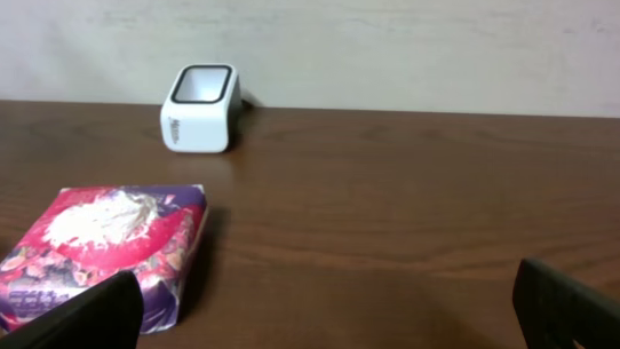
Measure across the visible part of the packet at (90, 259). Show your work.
Actual span ~ 12.8 cm
Edge pixels: (5, 259), (191, 259)
Span in the image = 191 - 5 = 186 px
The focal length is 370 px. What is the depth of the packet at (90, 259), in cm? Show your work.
Distance from the camera = focal length * actual span / span in the image = 370 * 12.8 / 186 = 25.5 cm
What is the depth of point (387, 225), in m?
0.36
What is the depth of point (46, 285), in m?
0.24
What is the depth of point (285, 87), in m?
0.60
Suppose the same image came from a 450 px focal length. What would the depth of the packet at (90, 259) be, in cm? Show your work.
Distance from the camera = focal length * actual span / span in the image = 450 * 12.8 / 186 = 31.0 cm
